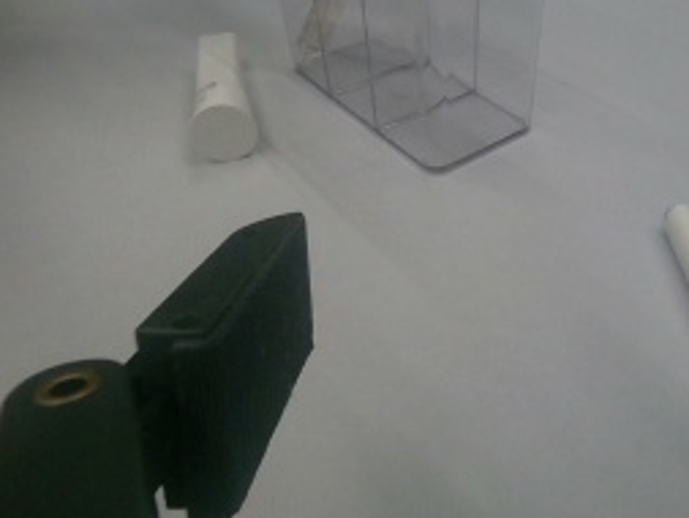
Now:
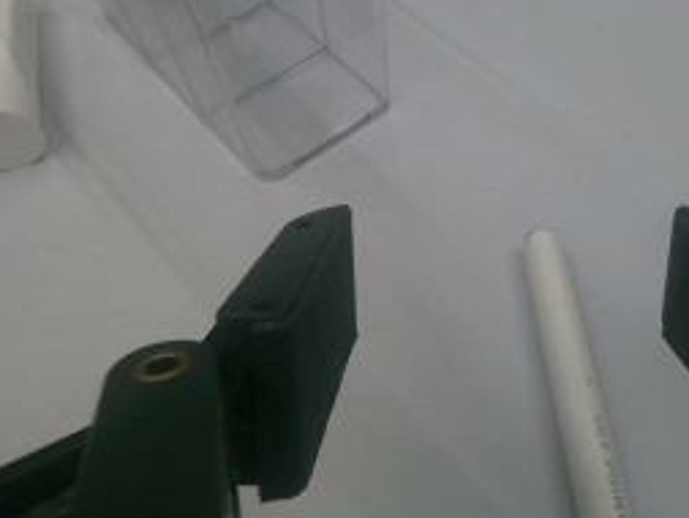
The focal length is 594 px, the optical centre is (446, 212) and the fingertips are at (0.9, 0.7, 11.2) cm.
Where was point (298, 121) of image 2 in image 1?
[456, 136]
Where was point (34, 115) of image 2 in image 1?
[252, 119]
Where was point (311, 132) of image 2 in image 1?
[468, 143]
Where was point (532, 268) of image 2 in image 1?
[676, 234]
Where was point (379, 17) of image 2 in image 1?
[532, 59]
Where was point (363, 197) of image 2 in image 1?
[513, 188]
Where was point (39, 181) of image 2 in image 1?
[247, 170]
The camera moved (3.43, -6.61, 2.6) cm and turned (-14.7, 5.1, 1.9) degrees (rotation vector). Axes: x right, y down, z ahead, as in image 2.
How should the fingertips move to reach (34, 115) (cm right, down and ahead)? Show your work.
In image 1: (252, 119)
Lens distortion: small
Corrected for the turn = (252, 119) rotated by (14.7, -5.1, -1.9) degrees = (167, -46)
Disparity in y = -46 - 115 = -161 px
Pixels from centre = -46 - 212 = -258 px
Depth = (focal length × move down - pixels from centre × move ahead) / disparity = (594 × (-6.61) - (-258) × 2.6) / (-161) = (-3926.34 - (-670.8)) / (-161) = -3255.54 / (-161) = 20.2 cm
Right of the camera ≈ -14.2 cm
Down from the camera ≈ -3.3 cm
From the fingertips = (right, down, depth) - fingertips = (-14.2, -3.3, 20.2) - (0.9, 0.7, 11.2) = (-15.1, -4.0, 9.0) cm
Would the fingertips close on that exact spot? no
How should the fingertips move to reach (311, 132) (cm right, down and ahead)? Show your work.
In image 1: (468, 143)
Lens distortion: small
Corrected for the turn = (468, 143) rotated by (14.7, -5.1, -1.9) degrees = (409, -20)
Disparity in y = -20 - 132 = -152 px
Pixels from centre = -20 - 212 = -232 px
Depth = (focal length × move down - pixels from centre × move ahead) / disparity = (594 × (-6.61) - (-232) × 2.6) / (-152) = (-3926.34 - (-603.2)) / (-152) = -3323.14 / (-152) = 21.9 cm
Right of the camera = (x - centre x) × depth / focal length = (311 - 446) × 21.9 / 594 = -5.0 cm
Down from the camera = (y - centre y) × depth / focal length = (132 - 212) × 21.9 / 594 = -2.9 cm
From the fingertips = (right, down, depth) - fingertips = (-5.0, -2.9, 21.9) - (0.9, 0.7, 11.2) = (-5.9, -3.6, 10.7) cm
Would the fingertips close on that exact spot? no
